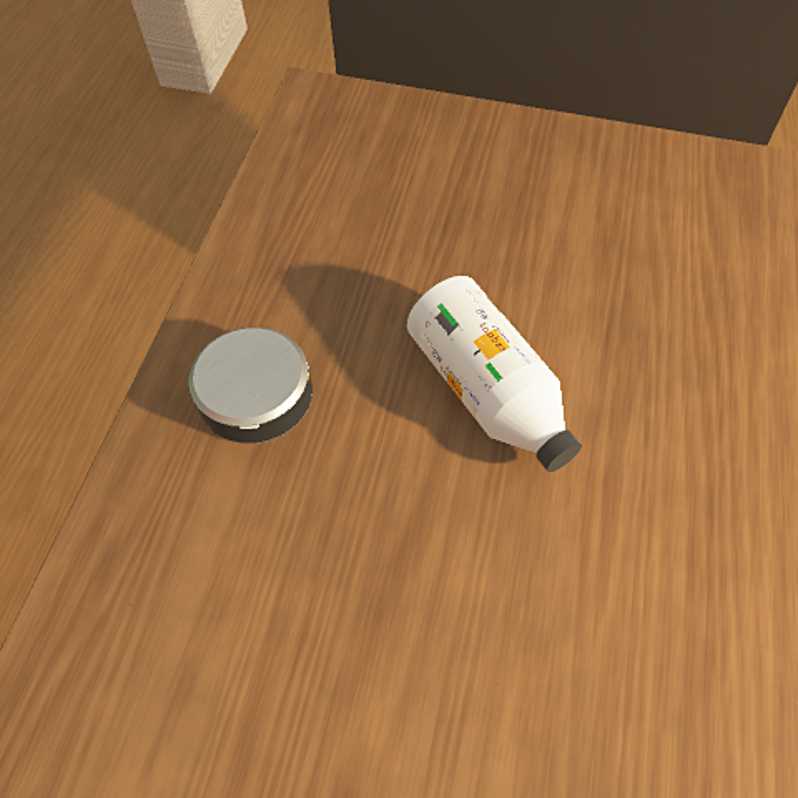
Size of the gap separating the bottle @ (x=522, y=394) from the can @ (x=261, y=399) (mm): 79
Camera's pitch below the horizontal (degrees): 59
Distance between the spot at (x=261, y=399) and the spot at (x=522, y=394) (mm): 184
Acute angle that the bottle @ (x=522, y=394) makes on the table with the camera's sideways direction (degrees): 58
